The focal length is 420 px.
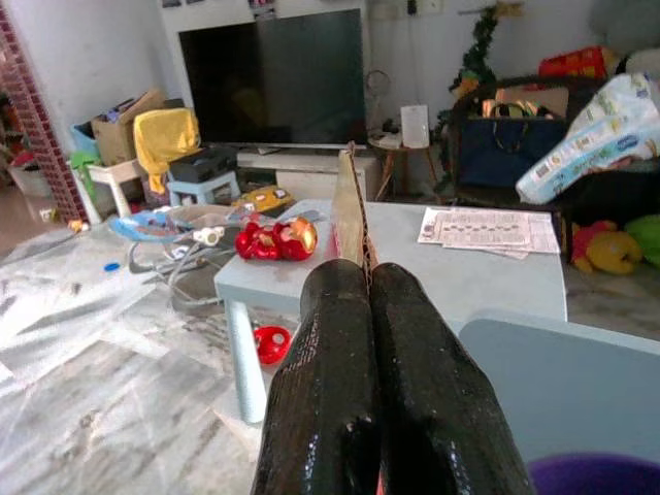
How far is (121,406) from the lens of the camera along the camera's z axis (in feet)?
4.06

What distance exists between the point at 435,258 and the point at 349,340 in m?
0.91

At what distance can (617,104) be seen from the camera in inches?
45.39

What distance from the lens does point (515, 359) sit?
0.49 m

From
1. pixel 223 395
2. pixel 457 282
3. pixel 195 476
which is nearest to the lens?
pixel 457 282

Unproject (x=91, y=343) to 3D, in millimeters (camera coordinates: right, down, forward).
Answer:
(-868, 347, 1499)

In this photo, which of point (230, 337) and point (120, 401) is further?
point (120, 401)

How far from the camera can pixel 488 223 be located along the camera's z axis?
106.6 centimetres

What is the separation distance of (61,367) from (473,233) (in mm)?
1384

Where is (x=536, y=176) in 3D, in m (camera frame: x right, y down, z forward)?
(0.611, -0.211, 1.255)

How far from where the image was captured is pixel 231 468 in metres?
1.04

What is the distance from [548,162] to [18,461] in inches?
66.17

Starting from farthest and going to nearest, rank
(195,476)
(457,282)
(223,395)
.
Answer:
(223,395) → (195,476) → (457,282)

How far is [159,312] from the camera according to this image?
1628 millimetres

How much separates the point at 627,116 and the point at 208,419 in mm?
1414

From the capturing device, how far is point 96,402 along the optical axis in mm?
1261

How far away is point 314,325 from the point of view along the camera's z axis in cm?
6.9

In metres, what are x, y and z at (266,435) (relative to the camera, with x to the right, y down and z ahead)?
(-0.009, 0.027, 0.060)

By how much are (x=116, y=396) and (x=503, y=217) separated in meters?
1.24

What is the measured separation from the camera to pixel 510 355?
19.21 inches

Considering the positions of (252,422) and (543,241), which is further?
(252,422)

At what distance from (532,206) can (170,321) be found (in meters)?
1.33

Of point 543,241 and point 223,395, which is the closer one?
point 543,241
